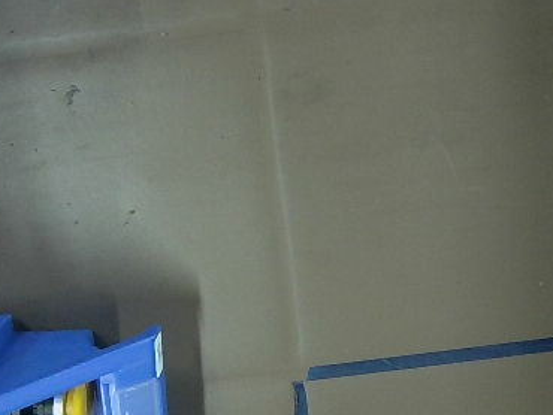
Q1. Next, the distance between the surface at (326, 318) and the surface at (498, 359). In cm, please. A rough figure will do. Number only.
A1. 12

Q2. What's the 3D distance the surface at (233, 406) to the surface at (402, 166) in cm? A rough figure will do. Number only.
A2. 20

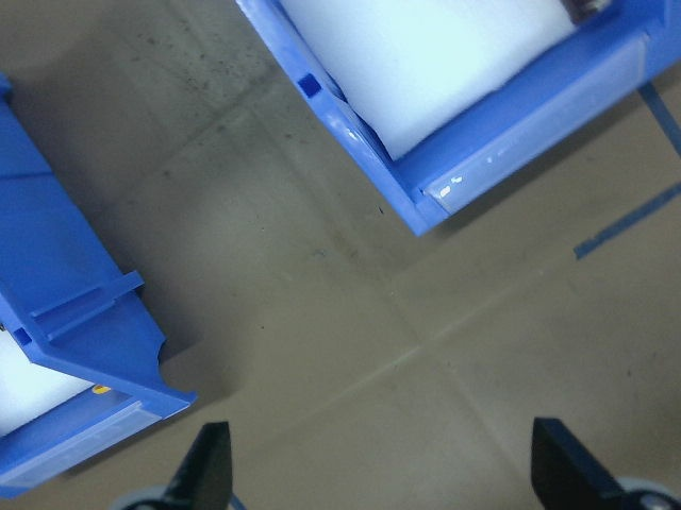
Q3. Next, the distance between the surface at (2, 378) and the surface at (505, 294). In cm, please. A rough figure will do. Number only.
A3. 45

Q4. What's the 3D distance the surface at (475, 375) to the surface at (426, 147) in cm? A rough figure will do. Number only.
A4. 19

